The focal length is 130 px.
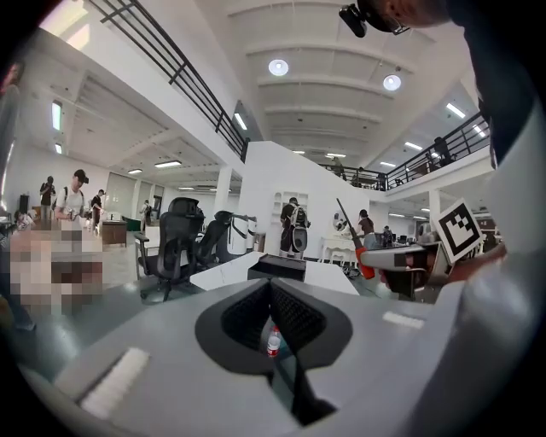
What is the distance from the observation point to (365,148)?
6191 millimetres

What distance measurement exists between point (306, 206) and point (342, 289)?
3157mm

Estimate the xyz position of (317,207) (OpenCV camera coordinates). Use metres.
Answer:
(1.352, -0.246, 3.581)

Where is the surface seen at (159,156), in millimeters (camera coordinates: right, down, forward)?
(-3141, -1697, 2790)

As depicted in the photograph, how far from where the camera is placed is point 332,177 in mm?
3637

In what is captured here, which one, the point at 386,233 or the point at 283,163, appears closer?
the point at 283,163

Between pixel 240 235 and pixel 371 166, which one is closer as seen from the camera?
pixel 240 235

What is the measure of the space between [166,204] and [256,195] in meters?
4.599

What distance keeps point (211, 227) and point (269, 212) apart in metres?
2.261

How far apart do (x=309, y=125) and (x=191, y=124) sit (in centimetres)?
614.9

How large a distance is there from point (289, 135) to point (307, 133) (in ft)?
3.393

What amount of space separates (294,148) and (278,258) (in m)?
8.200

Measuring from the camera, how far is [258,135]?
18.259 feet

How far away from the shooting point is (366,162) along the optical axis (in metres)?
6.441

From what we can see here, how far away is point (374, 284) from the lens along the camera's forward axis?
213.8 centimetres

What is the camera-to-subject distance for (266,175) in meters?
3.824

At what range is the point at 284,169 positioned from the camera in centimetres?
377.5

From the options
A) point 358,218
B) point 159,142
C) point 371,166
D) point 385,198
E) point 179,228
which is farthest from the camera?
point 371,166

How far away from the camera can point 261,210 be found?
3.720m

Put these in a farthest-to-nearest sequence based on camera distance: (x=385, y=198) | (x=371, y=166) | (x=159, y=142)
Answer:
(x=371, y=166) > (x=385, y=198) > (x=159, y=142)

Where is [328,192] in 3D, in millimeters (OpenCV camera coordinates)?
(1695, -709, 3604)

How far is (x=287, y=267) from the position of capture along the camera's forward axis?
60.4 centimetres
